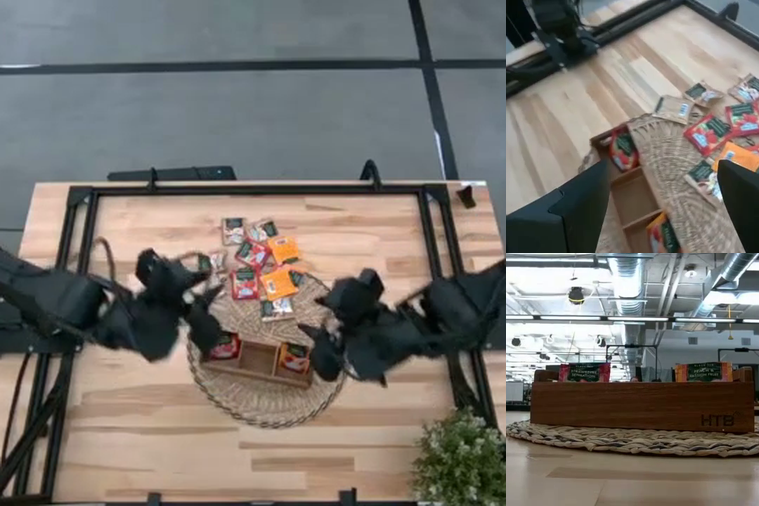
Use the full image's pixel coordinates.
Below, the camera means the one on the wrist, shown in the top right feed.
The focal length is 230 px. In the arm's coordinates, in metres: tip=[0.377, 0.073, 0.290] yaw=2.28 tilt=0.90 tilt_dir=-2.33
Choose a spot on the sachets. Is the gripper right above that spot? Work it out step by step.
Sachets: at (741, 130)
Where the gripper would land: (671, 227)
Offset right in the picture ≈ 0.146 m
Offset up in the picture ≈ 0.183 m
Picture right, in the arm's axes = (cos(yaw), sin(yaw)) = (cos(2.28), sin(2.28)) = (-0.651, 0.759)
Picture up, in the arm's axes = (-sin(yaw), cos(yaw)) = (-0.759, -0.651)
Move = offset right × picture right + offset up × picture up = 0.146 × (-0.651, 0.759) + 0.183 × (-0.759, -0.651) = (-0.234, -0.008) m
Goal = tip + move = (0.377, 0.073) + (-0.234, -0.008) = (0.143, 0.065) m
Distance to move = √((-0.234)² + (-0.008)²) = 0.234 m
Lined up (within 0.02 m)? 0.234 ≥ 0.02, so no
